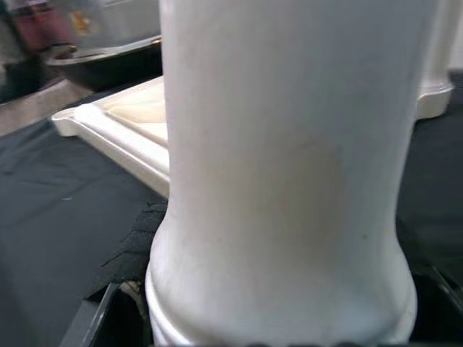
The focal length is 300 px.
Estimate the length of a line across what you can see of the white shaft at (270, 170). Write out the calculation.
Physical size ≈ 4.7 cm
Edge pixels: (170, 165), (399, 177)
Size in the image = √((399 − 170)² + (177 − 165)²) = 229 px
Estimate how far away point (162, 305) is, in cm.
6.1
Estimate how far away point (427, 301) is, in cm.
6.3
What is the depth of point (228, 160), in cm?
5.3
